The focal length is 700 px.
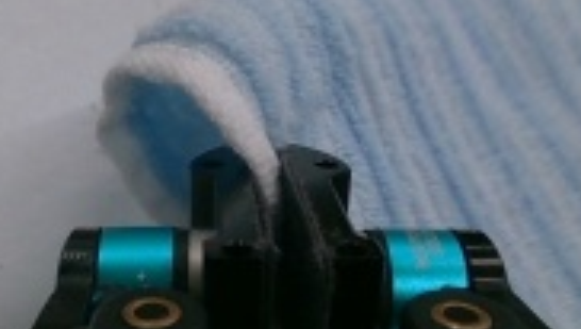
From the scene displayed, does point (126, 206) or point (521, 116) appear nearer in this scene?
point (126, 206)

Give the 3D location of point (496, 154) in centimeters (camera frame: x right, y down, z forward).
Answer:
(5.1, -0.2, 18.2)

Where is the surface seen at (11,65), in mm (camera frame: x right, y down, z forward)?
(-67, -24, 159)

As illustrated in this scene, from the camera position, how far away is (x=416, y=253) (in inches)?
3.23

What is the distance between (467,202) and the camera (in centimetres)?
17.0

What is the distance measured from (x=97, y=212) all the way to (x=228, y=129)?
5.6cm

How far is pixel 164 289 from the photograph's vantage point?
0.072 metres

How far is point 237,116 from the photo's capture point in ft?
0.321

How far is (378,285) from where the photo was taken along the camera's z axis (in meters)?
0.078

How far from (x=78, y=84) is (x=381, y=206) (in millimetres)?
76

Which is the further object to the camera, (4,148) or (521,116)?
(521,116)

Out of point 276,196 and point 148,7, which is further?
point 148,7

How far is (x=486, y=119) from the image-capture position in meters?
0.187

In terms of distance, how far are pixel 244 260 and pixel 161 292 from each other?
0.033 ft

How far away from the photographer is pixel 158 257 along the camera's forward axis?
7.9 centimetres

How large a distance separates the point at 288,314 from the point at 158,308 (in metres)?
0.022

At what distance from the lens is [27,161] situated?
0.469 ft

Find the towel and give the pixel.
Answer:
(541, 78)
